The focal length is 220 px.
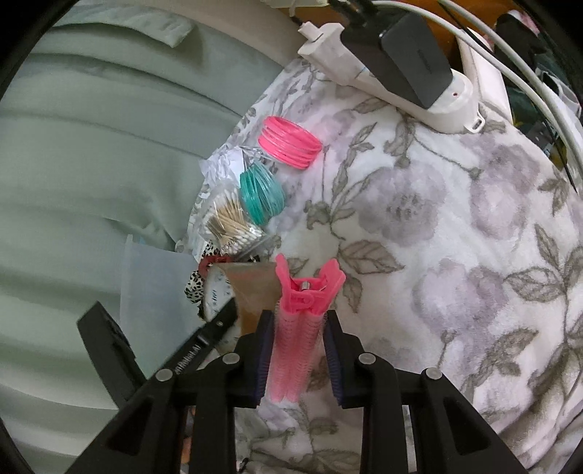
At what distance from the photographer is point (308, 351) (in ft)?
0.38

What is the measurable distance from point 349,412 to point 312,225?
16.9 cm

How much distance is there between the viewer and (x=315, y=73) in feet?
0.80

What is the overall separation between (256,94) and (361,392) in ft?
1.52

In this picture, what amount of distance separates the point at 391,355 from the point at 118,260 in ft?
2.12

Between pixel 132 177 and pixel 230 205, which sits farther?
pixel 132 177

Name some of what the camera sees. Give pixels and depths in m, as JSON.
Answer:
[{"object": "floral blanket", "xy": [456, 219], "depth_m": 0.113}, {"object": "power strip", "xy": [449, 114], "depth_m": 0.099}, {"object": "pink hair-roller clip", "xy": [302, 292], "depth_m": 0.114}]

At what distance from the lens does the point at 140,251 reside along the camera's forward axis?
32.5 cm

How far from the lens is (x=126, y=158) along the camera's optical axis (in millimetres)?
334

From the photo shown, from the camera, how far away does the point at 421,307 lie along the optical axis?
0.405 feet

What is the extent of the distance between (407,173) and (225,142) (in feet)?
1.28

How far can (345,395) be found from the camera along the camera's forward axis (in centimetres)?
6.3

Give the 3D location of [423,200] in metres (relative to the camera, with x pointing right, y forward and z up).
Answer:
(0.087, 0.131, 0.038)

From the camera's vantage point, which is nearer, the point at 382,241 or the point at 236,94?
the point at 382,241

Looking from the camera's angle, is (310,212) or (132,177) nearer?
(310,212)

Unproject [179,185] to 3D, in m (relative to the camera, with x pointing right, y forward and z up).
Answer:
(-0.270, 0.454, 0.165)

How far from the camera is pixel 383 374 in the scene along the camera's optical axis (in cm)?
6.5

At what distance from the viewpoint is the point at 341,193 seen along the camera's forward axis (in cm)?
18.7
